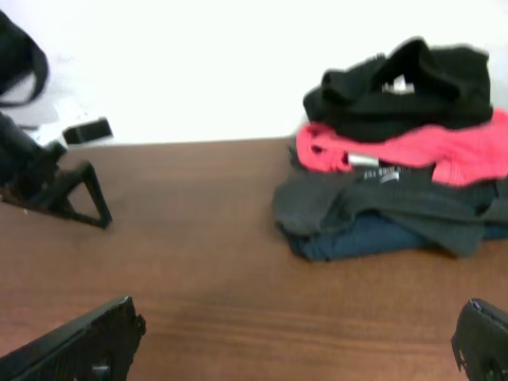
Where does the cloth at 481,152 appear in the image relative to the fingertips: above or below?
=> above
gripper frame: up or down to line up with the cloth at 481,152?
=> down
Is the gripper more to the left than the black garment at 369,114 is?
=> yes
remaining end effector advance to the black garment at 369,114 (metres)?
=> roughly 0.265 m
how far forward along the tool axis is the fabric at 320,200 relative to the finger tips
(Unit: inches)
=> roughly 8.8 in
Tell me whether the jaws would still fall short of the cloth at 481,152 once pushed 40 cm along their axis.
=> no
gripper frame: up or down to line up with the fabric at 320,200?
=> down
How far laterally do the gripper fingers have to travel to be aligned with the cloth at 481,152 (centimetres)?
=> right: 16.3 cm
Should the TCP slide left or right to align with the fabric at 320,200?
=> right
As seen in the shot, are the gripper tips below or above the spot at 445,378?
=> above
